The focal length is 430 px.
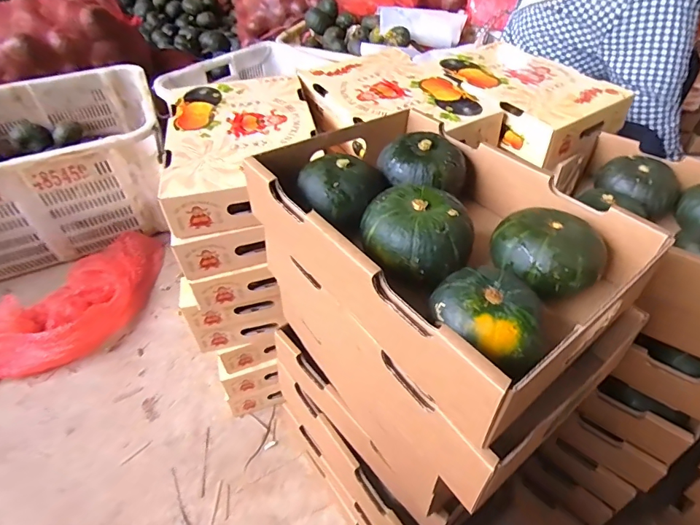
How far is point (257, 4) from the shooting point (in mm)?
1801

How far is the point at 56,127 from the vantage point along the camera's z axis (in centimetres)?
121.8

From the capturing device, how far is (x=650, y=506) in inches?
28.48

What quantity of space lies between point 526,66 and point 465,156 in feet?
1.549

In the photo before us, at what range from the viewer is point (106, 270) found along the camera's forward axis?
1105 mm

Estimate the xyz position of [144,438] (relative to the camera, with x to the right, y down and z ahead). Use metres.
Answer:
(-0.392, 0.331, 0.882)

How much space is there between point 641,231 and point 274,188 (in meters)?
0.308

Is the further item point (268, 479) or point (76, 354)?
point (76, 354)

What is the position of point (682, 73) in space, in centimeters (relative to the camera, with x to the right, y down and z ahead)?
(67.5, -38.6, 81.2)

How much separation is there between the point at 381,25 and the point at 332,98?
0.867m

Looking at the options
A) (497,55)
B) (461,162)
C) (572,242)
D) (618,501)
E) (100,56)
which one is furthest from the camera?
(100,56)

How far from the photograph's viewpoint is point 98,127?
50.63 inches

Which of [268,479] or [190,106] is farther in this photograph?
[268,479]

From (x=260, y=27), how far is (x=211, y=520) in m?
1.751

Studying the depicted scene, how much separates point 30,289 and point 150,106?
0.533 metres

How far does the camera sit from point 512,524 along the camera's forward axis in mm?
736

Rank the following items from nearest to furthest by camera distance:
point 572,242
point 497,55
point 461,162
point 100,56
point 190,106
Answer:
point 572,242 < point 461,162 < point 190,106 < point 497,55 < point 100,56

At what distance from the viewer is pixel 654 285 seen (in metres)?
0.448

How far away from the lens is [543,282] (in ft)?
1.078

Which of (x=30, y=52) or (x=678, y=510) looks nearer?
(x=678, y=510)

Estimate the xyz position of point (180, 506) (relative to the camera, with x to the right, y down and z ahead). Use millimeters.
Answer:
(-292, 418, 808)

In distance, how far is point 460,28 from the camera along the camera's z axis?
1.424m

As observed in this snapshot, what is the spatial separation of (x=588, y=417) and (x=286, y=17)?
1806 millimetres
